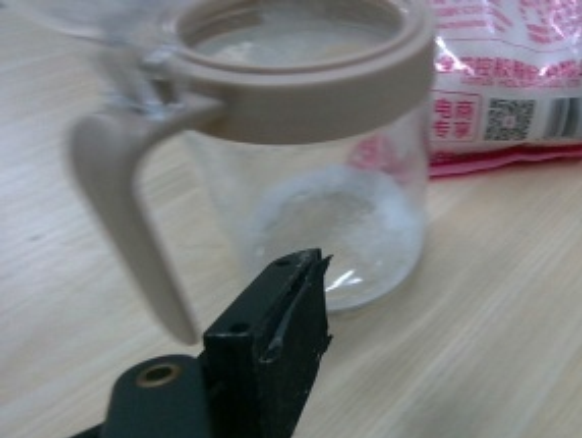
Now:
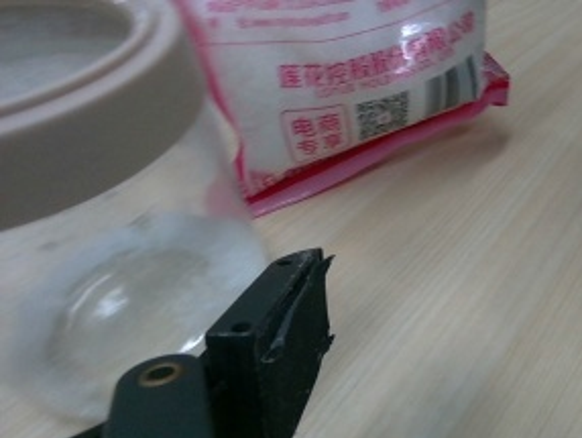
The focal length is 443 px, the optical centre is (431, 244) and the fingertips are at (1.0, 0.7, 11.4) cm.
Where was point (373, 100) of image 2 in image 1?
[505, 100]
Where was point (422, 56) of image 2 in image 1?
[554, 76]
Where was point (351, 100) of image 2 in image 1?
[487, 93]
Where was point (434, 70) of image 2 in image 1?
[561, 92]
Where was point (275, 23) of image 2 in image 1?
[450, 26]
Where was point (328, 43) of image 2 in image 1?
[484, 42]
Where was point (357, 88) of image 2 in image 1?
[495, 83]
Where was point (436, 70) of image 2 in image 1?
[562, 93]
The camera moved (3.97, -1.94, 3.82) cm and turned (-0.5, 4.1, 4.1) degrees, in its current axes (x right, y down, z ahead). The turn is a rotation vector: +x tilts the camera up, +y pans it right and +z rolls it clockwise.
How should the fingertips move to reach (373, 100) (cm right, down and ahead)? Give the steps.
In image 1: (505, 100)
Lens distortion: small
Corrected for the turn = (505, 100) rotated by (0.5, -4.1, -4.1) degrees = (462, 93)
Parallax in x = 462 - 373 = 89 px
Pixels from centre = 462 - 431 = 31 px
Depth = (focal length × move right - pixels from centre × move ahead) / parallax = (443 × 3.97 - 31 × 3.82) / 89 = (1758.71 - 118.42) / 89 = 1640.29 / 89 = 18.4 cm
Right of the camera = (x - centre x) × depth / focal length = (373 - 431) × 18.4 / 443 = -2.4 cm
Down from the camera = (y - centre y) × depth / focal length = (100 - 244) × 18.4 / 443 = -6.0 cm
From the fingertips = (right, down, depth) - fingertips = (-2.4, -6.0, 18.4) - (1.0, 0.7, 11.4) = (-3.4, -6.7, 7.0) cm
Would the fingertips close on that exact spot? no
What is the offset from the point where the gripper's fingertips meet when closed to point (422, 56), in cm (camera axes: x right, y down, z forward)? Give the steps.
In image 1: (554, 76)
Lens distortion: small
Corrected for the turn = (554, 76) rotated by (0.5, -4.1, -4.1) degrees = (509, 67)
Parallax in x = 509 - 422 = 87 px
Pixels from centre = 509 - 431 = 78 px
Depth = (focal length × move right - pixels from centre × move ahead) / parallax = (443 × 3.97 - 78 × 3.82) / 87 = (1758.71 - 297.96) / 87 = 1460.75 / 87 = 16.8 cm
Right of the camera = (x - centre x) × depth / focal length = (422 - 431) × 16.8 / 443 = -0.3 cm
Down from the camera = (y - centre y) × depth / focal length = (56 - 244) × 16.8 / 443 = -7.1 cm
From the fingertips = (right, down, depth) - fingertips = (-0.3, -7.1, 16.8) - (1.0, 0.7, 11.4) = (-1.3, -7.8, 5.4) cm
Would the fingertips close on that exact spot? no
